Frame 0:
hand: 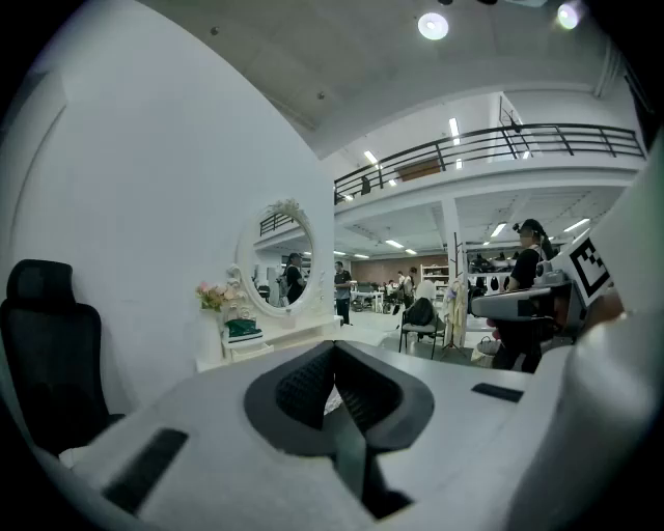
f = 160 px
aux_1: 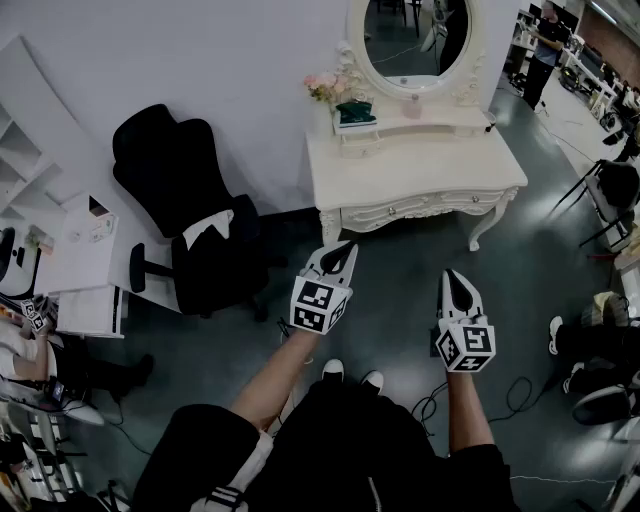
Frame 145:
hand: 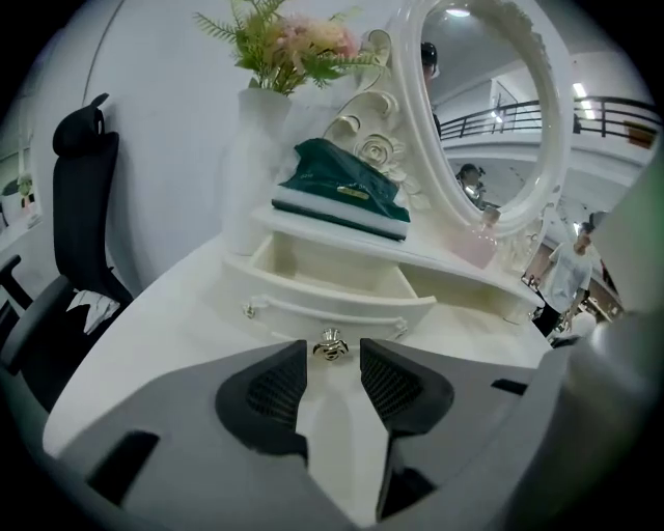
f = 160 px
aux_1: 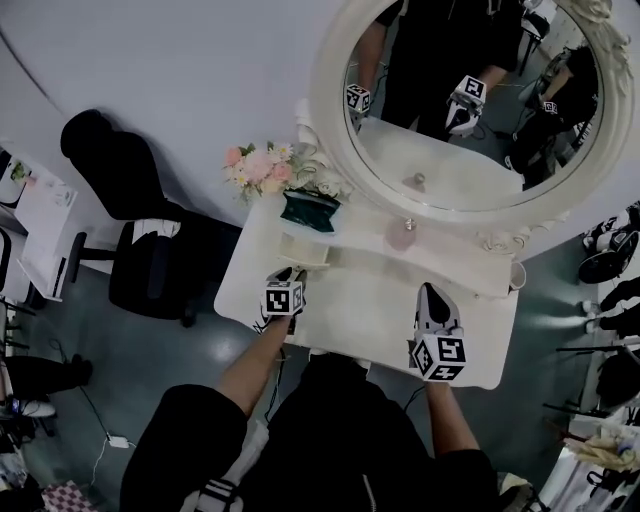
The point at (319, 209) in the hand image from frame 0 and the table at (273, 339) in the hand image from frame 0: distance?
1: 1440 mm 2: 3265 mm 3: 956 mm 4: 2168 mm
3
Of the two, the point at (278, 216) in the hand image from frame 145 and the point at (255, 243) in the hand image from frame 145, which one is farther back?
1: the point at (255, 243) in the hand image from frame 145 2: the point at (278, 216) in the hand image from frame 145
1
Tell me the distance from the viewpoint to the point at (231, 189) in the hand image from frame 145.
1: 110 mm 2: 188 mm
2
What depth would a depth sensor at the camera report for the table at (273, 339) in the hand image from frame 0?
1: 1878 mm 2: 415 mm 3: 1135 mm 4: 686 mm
4
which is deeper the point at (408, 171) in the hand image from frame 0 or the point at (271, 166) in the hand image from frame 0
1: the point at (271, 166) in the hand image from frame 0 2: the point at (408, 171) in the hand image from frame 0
2
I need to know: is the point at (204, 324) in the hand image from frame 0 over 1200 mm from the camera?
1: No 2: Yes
1
